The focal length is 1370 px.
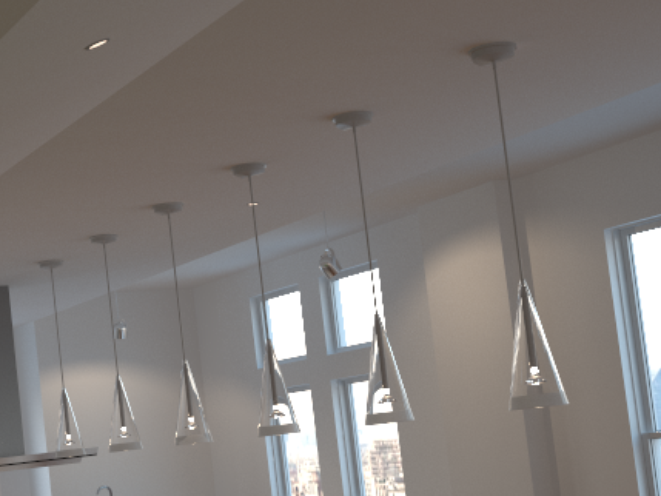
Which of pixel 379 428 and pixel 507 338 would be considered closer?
pixel 507 338

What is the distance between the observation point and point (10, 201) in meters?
5.12

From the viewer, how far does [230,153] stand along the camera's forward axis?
4.76 metres

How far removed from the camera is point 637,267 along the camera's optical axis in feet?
21.8

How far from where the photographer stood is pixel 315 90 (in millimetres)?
4025

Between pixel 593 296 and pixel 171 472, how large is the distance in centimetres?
447

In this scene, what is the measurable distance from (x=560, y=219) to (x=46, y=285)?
9.62 feet

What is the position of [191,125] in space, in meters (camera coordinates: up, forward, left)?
(0.38, 4.27, 0.43)

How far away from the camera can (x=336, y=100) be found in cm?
419

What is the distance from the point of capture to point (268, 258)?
9.22 meters

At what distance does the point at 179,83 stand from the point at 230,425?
6567 mm

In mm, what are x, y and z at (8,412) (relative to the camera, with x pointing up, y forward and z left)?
(-908, 7451, 1785)

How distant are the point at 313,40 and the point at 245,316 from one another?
21.0 feet

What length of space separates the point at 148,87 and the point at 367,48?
61 centimetres

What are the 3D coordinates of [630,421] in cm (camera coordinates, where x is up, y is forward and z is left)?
(-83, 656, -142)

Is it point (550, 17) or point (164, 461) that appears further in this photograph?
point (164, 461)

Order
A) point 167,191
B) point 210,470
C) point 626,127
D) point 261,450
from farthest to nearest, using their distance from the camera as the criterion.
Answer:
point 210,470
point 261,450
point 626,127
point 167,191

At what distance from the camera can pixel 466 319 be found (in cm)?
740

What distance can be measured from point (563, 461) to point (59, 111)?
409 cm

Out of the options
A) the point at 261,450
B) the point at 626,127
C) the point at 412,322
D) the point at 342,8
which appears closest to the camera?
the point at 342,8

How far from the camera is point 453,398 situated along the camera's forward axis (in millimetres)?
7511

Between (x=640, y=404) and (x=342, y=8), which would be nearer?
(x=342, y=8)

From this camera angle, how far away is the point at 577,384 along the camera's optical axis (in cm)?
685
